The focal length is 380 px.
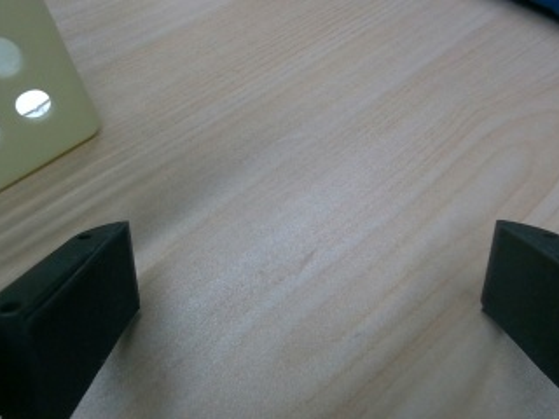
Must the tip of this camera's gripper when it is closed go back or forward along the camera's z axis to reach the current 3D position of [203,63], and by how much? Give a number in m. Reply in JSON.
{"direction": "forward", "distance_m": 0.030}

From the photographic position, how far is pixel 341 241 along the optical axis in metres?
0.107

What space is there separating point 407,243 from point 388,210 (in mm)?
11

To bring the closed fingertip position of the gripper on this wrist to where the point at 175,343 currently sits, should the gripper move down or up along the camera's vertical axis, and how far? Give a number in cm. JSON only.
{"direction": "down", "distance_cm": 2.5}

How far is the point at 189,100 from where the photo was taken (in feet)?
0.438

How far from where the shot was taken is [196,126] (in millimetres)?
127

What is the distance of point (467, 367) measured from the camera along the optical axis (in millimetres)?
90

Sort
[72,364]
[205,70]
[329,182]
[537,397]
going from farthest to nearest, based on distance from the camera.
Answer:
[205,70] > [329,182] > [537,397] > [72,364]

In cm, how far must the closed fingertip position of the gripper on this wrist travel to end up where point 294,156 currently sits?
2.6

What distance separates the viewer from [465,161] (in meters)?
0.121

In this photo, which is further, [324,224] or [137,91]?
[137,91]

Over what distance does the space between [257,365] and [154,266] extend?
38mm

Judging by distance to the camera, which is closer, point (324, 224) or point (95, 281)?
point (95, 281)

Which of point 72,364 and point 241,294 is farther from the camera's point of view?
point 241,294

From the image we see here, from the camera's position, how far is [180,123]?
0.128 metres

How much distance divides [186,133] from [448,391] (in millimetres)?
105

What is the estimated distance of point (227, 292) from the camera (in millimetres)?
99

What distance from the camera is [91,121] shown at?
11.8 cm

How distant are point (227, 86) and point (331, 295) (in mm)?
84

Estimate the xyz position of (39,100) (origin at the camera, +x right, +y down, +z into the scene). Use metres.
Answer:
(-0.064, -0.029, 0.101)

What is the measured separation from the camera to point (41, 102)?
0.102 metres

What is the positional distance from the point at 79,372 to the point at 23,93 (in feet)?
0.241

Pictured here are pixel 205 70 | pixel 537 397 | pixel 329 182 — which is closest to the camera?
pixel 537 397

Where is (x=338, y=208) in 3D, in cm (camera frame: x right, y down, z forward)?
(1.7, 0.0, 11.2)

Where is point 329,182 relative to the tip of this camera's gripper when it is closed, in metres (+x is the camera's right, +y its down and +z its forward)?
(0.006, -0.016, 0.003)

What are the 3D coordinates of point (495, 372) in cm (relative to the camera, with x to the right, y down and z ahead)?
(5.1, 3.9, 9.0)

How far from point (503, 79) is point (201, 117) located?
112 millimetres
